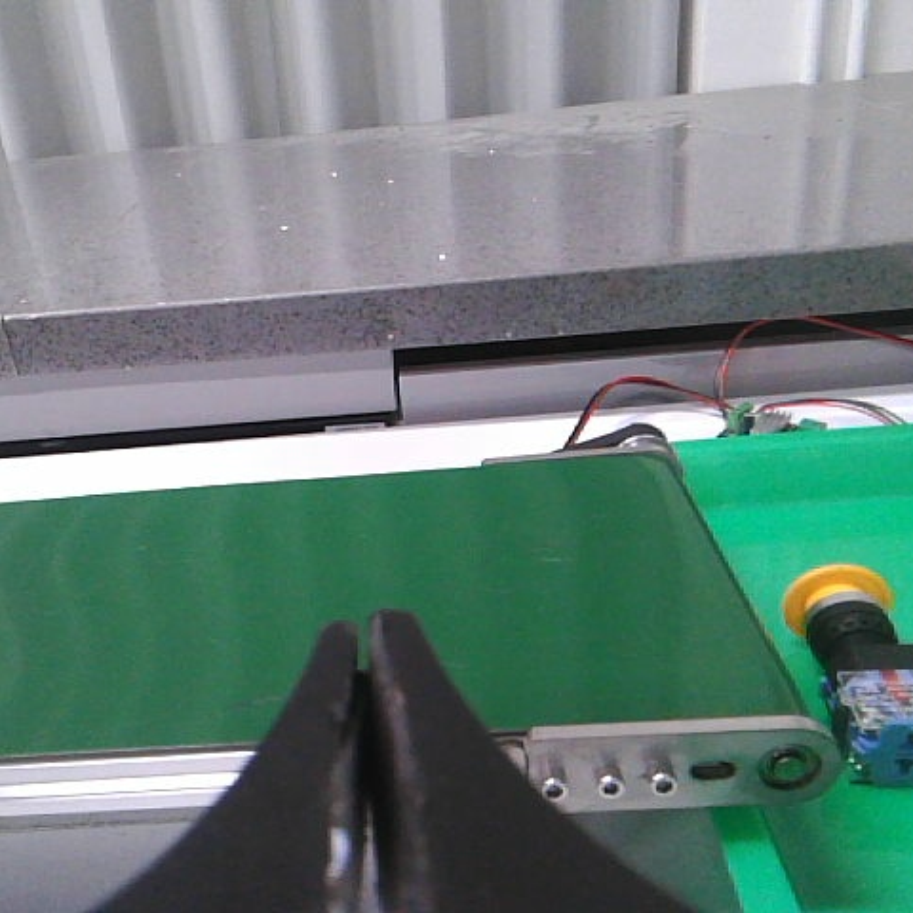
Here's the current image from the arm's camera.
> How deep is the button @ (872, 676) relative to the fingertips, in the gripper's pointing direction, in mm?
Roughly 165mm ahead of the tips.
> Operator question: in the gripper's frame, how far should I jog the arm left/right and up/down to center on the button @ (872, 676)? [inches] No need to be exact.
You'd move 7in right and 5in down.
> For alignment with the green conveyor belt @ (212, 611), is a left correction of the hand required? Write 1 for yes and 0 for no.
1
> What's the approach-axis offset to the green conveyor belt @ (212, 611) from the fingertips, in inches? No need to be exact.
7in forward.
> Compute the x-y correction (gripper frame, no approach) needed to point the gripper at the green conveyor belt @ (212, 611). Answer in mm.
It's 52mm left and 97mm down.
